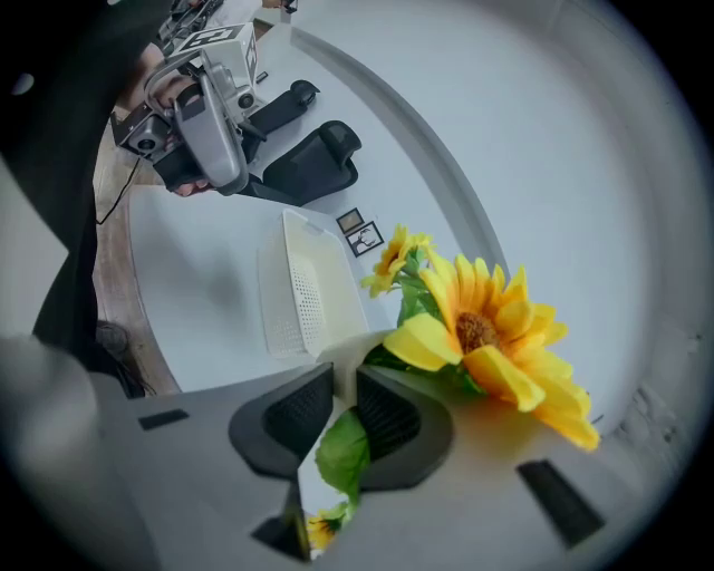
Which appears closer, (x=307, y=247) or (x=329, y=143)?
(x=307, y=247)

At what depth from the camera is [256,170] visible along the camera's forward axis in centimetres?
109.6

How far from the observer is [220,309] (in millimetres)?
292

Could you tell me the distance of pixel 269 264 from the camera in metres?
0.37

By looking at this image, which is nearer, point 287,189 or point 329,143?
point 329,143

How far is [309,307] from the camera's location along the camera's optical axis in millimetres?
514

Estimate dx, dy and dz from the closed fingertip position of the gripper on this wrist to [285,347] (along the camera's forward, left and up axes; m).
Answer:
(0.198, 0.120, -0.070)

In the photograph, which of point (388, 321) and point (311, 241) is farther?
point (388, 321)

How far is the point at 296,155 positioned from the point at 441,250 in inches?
40.29

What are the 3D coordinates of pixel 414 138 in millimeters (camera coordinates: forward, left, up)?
(734, -357, 810)

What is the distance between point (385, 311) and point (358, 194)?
2.440 feet

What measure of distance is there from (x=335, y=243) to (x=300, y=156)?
0.75 meters

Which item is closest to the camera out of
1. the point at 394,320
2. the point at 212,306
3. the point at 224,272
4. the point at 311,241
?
the point at 212,306

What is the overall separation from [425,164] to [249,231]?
91.6 centimetres

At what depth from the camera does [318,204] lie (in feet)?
3.41

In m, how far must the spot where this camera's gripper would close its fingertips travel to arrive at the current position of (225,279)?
0.35

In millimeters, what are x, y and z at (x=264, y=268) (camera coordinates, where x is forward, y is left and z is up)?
(381, 206, 38)

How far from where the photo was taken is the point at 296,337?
280 millimetres

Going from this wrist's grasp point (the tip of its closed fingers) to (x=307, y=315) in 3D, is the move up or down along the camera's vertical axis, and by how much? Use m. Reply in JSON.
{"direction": "down", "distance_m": 0.040}

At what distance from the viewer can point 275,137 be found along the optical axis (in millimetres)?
992

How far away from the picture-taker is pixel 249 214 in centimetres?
44.7

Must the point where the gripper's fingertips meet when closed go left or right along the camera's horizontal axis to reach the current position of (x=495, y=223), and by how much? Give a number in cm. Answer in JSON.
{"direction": "right", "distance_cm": 65.5}

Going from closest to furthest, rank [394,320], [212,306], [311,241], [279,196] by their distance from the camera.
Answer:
[212,306]
[311,241]
[279,196]
[394,320]

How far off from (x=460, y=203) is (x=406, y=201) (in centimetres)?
28.8

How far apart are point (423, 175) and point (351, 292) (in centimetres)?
77.7

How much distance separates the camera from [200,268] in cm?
28.1

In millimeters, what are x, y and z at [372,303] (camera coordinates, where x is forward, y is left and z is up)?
(943, -122, -112)
